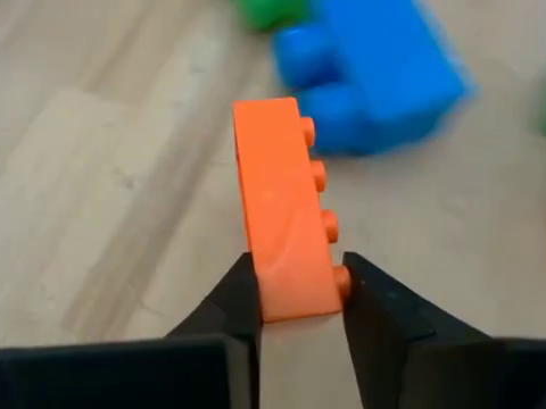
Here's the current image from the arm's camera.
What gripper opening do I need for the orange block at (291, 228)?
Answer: 0.7in
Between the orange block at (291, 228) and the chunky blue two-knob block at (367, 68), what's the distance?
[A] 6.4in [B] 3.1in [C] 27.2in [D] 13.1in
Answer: B
